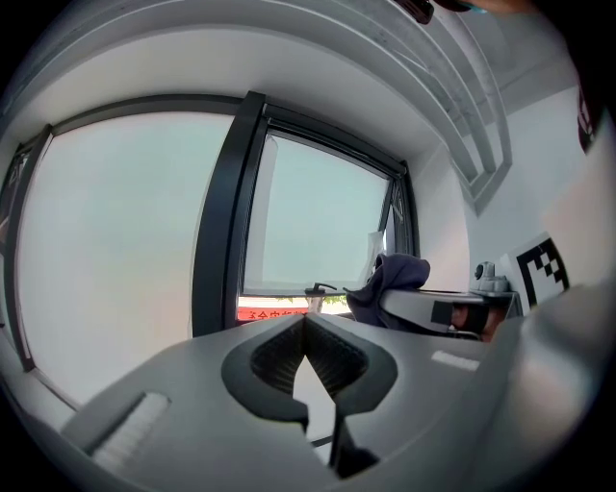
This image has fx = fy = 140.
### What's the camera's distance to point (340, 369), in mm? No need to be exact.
69

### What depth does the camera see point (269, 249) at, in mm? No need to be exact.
678

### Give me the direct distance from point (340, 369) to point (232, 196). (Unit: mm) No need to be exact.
412

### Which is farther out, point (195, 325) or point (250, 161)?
point (250, 161)

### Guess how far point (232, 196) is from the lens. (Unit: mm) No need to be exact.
356

